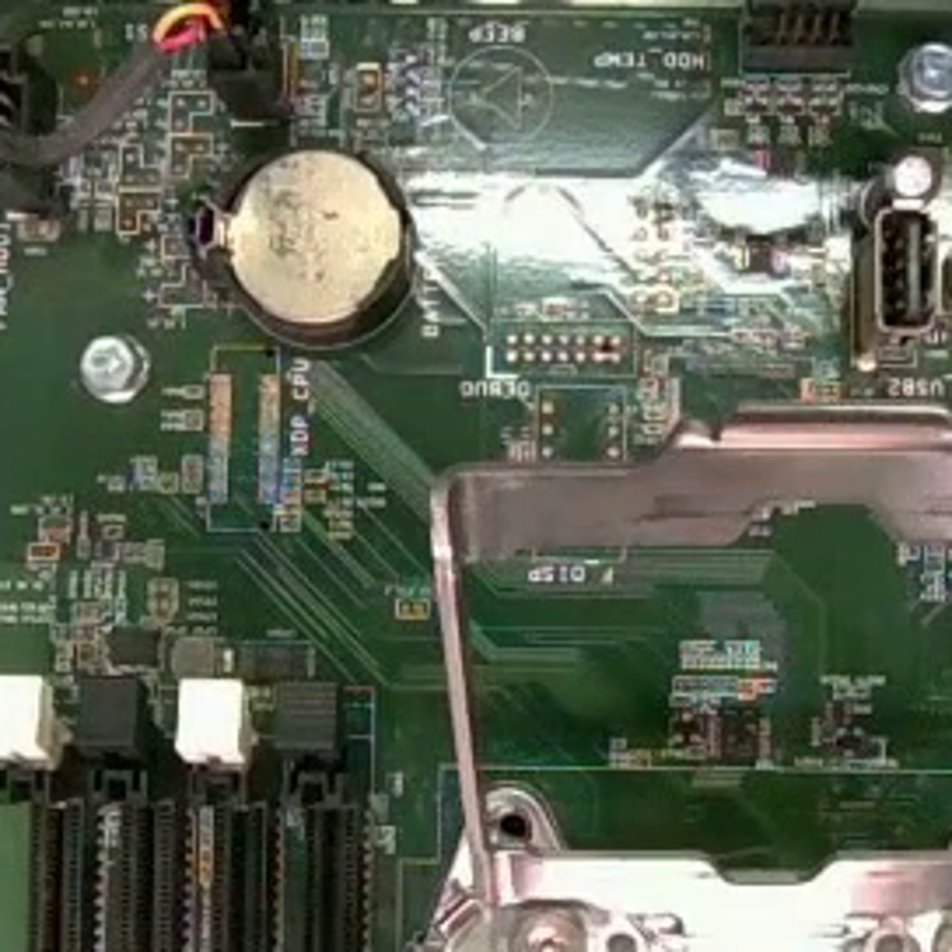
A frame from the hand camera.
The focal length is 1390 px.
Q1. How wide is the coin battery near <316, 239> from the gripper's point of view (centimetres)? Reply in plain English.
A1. The coin battery near <316, 239> is approximately 2.2 cm in width.

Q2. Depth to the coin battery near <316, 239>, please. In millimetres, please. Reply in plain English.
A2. In camera coordinates, the coin battery near <316, 239> has a depth of 156 mm.

